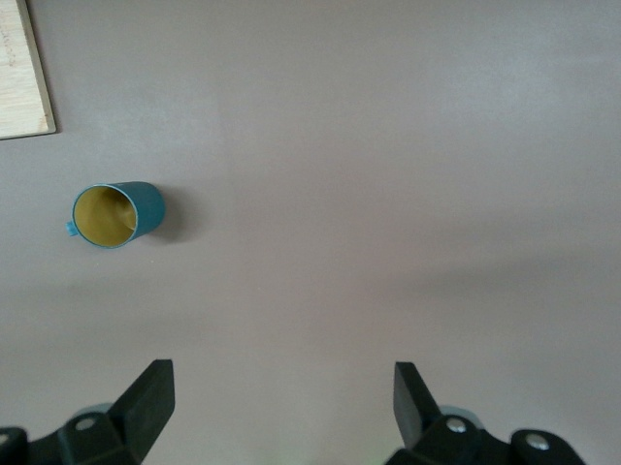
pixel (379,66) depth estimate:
0.51 metres.
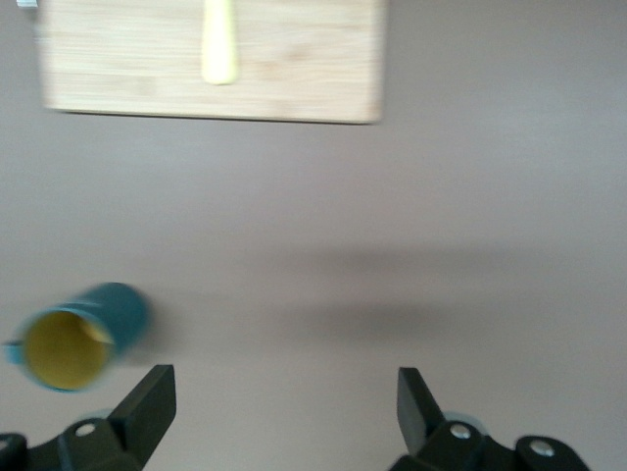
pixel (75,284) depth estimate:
0.42 metres.
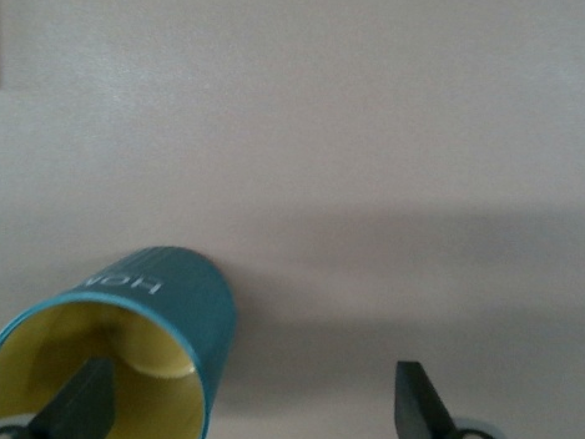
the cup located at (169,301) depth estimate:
0.19 metres.
